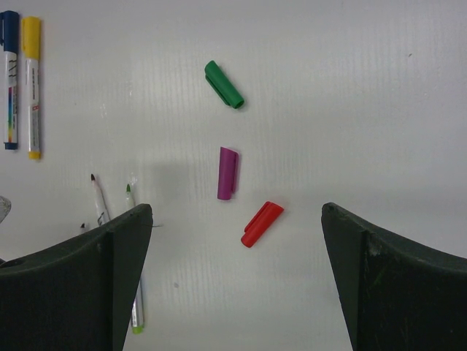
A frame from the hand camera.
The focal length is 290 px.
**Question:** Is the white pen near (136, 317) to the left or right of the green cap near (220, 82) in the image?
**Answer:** Left

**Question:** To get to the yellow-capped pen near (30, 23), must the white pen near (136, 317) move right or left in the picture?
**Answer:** Left

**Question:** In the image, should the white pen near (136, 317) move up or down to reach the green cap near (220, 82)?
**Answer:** Up

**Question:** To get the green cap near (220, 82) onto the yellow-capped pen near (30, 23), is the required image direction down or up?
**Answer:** Up

